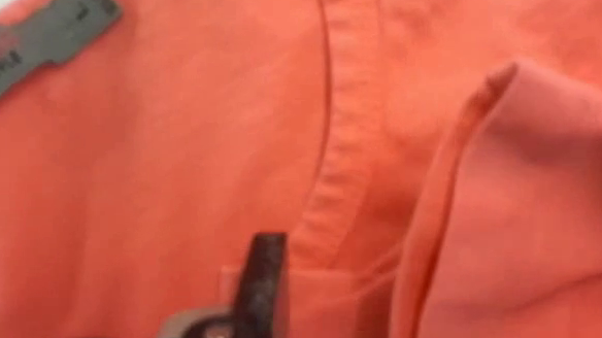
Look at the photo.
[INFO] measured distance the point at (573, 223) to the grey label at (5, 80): 0.129 m
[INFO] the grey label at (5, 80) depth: 0.175 m
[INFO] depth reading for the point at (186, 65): 0.176 m
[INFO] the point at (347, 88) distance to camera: 0.174 m
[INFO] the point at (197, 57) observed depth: 0.176 m
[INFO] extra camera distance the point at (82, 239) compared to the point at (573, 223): 0.029 m
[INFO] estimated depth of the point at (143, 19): 0.175 m
